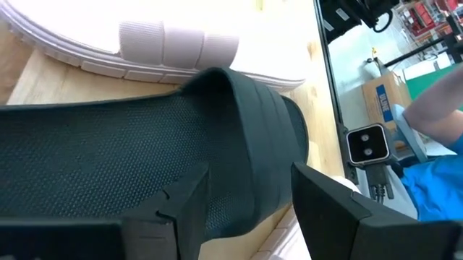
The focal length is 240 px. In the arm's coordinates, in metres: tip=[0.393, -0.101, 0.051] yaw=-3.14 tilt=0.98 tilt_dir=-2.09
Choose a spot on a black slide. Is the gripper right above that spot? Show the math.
Black slide: at (103, 158)
Where the gripper would land: (213, 187)
Gap right in the picture ≈ -0.059 m
Gap up in the picture ≈ 0.006 m
Picture right, in the arm's axes = (cos(yaw), sin(yaw)) = (cos(-3.14), sin(-3.14)) = (-1.000, -0.002)
Picture up, in the arm's axes = (-sin(yaw), cos(yaw)) = (0.002, -1.000)
Move = gap right · picture right + gap up · picture up = -0.059 · (-1.000, -0.002) + 0.006 · (0.002, -1.000) = (0.059, -0.006) m
Target = tip + move = (0.393, -0.101) + (0.059, -0.006) = (0.452, -0.107) m
Distance to move = √(0.059² + (-0.006)²) = 0.059 m
Lined up (within 0.02 m)? 0.059 ≥ 0.02, so no
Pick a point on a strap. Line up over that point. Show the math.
Strap: at (265, 120)
Where the gripper would land: (213, 187)
Gap right in the picture ≈ 0.019 m
Gap up in the picture ≈ 0.038 m
Picture right, in the arm's axes = (cos(yaw), sin(yaw)) = (cos(-3.14), sin(-3.14)) = (-1.000, -0.002)
Picture up, in the arm's axes = (-sin(yaw), cos(yaw)) = (0.002, -1.000)
Move = gap right · picture right + gap up · picture up = 0.019 · (-1.000, -0.002) + 0.038 · (0.002, -1.000) = (-0.019, -0.038) m
Target = tip + move = (0.393, -0.101) + (-0.019, -0.038) = (0.374, -0.139) m
Distance to move = √((-0.019)² + (-0.038)²) = 0.042 m
Lined up before moving (within 0.02 m)? 0.042 ≥ 0.02, so no
